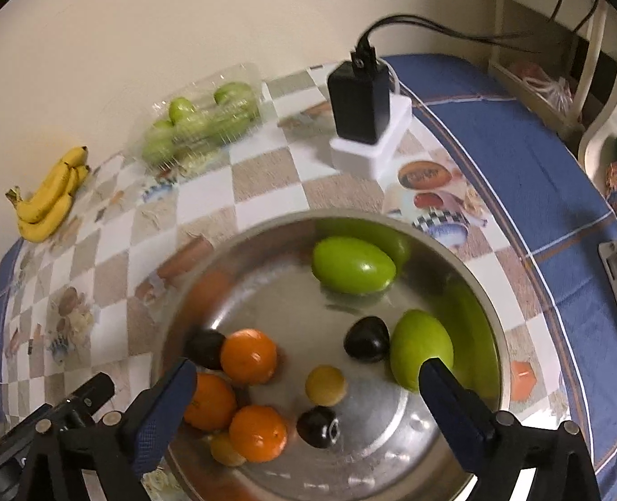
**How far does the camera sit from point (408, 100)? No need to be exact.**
25 cm

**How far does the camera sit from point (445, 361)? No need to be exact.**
13 cm

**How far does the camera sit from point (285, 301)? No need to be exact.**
20 cm

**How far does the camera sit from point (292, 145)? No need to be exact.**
29 cm

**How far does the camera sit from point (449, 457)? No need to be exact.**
12 cm

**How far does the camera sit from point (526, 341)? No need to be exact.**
15 cm

